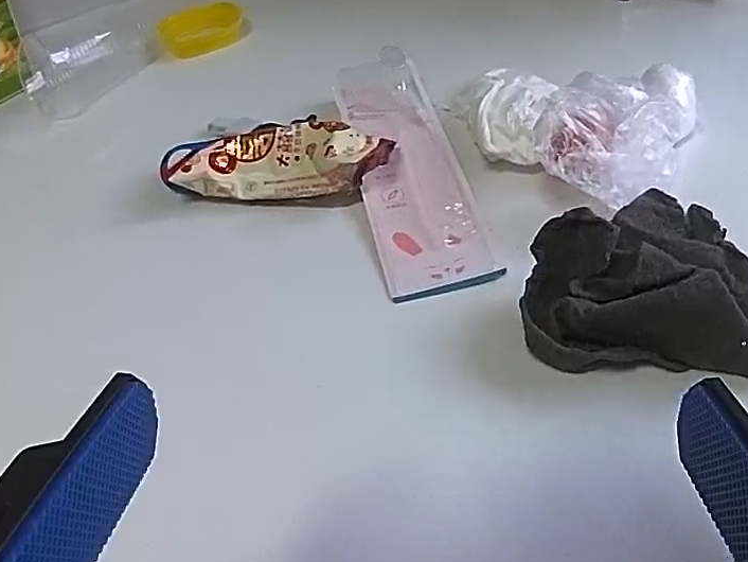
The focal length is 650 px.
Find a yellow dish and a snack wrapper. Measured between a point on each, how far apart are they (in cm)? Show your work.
Yellow dish: at (205, 28), depth ≈ 53.7 cm
Snack wrapper: at (271, 163), depth ≈ 34.3 cm
Difference in the image plane ≈ 17.1 cm
Depth difference = 53.7 − 34.3 = 19.4 cm
Total distance = √(difference in the image plane² + depth difference²) = √(17.1² + 19.4²) = 25.9 cm
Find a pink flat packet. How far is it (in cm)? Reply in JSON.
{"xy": [420, 179], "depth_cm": 34.2}
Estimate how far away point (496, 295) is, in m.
0.287
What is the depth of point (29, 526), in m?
0.065
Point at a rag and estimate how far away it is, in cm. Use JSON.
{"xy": [642, 285], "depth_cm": 24.9}
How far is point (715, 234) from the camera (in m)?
0.278
